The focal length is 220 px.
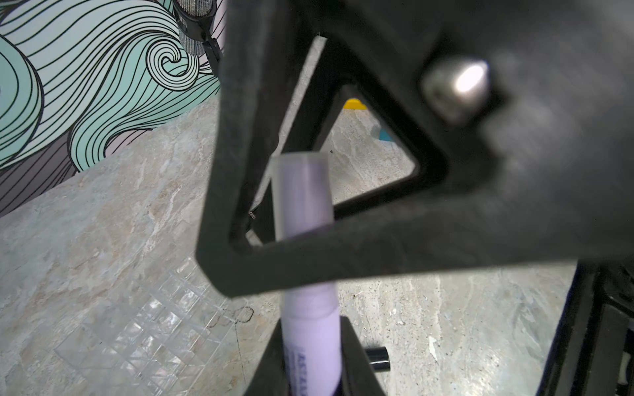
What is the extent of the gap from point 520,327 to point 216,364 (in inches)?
12.99

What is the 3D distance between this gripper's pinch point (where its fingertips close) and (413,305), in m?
0.209

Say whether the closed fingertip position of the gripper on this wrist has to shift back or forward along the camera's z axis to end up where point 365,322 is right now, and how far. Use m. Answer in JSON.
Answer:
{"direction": "forward", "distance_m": 0.156}

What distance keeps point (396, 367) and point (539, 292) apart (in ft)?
0.613

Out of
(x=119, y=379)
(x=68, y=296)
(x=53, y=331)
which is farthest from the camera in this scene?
(x=68, y=296)

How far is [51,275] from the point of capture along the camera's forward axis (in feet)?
1.041

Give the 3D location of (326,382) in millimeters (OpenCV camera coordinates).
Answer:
(4, 47, 62)

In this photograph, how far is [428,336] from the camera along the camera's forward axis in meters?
0.239

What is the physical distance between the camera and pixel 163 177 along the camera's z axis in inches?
15.94

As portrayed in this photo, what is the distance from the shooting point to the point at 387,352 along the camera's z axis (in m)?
0.219

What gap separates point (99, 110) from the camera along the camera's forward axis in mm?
441

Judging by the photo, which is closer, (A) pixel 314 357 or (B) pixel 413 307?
(A) pixel 314 357

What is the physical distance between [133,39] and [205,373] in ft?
1.831

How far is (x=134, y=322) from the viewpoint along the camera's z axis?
27.3 cm

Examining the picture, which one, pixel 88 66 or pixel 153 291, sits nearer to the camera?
pixel 153 291

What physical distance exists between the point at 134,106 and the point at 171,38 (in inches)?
6.18

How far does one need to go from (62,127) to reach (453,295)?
0.691 metres

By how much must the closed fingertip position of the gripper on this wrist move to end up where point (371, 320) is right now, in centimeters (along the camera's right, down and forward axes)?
(6.6, 7.6, 15.6)

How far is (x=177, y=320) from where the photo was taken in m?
0.270

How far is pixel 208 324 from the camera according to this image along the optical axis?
26.4 centimetres

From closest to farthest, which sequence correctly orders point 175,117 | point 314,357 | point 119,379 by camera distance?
point 314,357 → point 119,379 → point 175,117

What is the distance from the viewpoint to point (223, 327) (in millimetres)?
261

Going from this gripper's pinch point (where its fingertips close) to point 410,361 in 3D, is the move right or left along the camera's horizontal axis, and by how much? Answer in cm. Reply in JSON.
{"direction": "right", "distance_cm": 10.0}

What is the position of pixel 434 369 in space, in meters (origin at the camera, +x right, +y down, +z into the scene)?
(0.123, 0.158, 0.224)

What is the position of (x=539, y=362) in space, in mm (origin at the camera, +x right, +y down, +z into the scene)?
(226, 149, 221)

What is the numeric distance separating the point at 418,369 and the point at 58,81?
2.212ft
